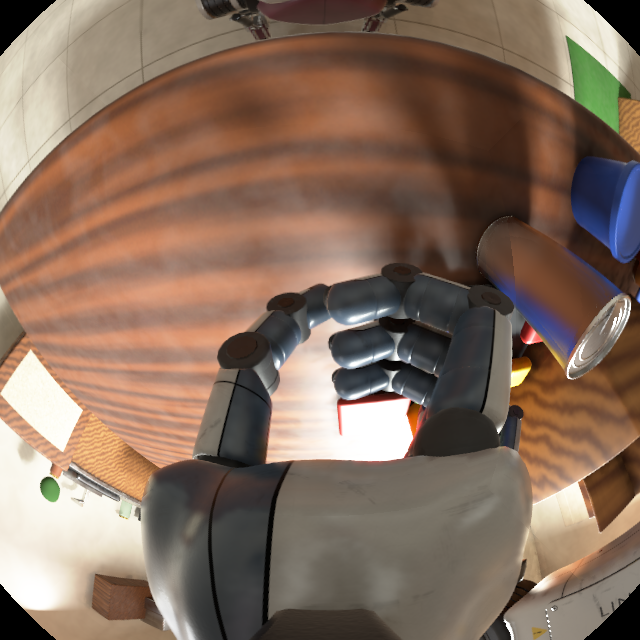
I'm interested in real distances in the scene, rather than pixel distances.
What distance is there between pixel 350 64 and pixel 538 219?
21.2cm

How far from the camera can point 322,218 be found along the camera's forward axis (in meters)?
0.174

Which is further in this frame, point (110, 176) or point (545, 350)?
point (545, 350)

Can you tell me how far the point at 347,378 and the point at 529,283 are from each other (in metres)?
0.138

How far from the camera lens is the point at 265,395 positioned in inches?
3.21

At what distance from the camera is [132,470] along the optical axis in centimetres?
149.8

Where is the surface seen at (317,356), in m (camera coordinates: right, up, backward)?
(-0.003, -0.039, -0.262)

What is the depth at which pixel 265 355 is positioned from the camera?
0.294 feet

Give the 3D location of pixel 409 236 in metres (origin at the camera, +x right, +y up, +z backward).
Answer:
(0.071, 0.066, -0.182)

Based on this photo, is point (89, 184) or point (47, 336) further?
point (47, 336)

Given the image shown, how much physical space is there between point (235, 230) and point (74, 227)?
0.621 feet

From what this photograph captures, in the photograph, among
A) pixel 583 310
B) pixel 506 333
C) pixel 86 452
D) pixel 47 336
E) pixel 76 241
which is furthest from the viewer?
pixel 86 452

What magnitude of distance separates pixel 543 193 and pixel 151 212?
350mm

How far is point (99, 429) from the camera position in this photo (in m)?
1.279

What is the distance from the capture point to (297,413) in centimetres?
33.4

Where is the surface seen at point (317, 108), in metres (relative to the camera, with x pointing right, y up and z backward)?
(-0.002, 0.140, -0.124)

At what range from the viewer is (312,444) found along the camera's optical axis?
1.320ft

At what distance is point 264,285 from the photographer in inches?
8.22

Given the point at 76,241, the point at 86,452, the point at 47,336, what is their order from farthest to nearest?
the point at 86,452 > the point at 47,336 > the point at 76,241

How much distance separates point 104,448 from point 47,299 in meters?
1.999

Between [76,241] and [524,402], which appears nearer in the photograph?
[76,241]

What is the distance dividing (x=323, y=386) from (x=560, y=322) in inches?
9.94

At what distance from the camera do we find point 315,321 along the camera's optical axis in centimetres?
12.1
